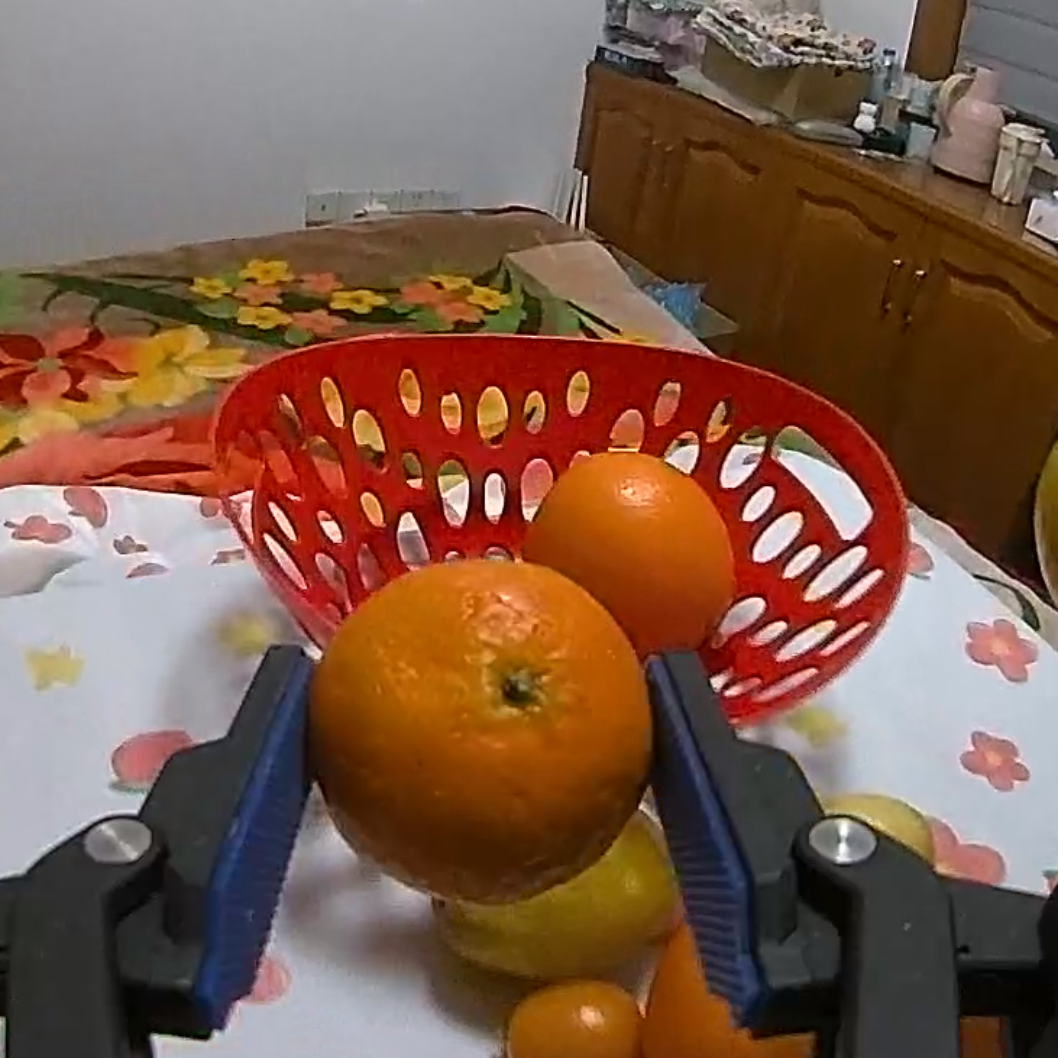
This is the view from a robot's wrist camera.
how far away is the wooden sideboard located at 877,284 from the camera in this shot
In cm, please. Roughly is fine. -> About 154 centimetres from the camera.
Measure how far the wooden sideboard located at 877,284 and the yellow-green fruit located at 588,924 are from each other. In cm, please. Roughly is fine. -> 156 centimetres
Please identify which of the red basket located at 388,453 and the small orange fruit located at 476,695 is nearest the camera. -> The small orange fruit, it seems.
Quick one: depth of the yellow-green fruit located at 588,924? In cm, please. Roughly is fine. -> The camera is 21 centimetres from the yellow-green fruit located at 588,924.
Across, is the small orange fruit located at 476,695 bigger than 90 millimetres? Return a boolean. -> False
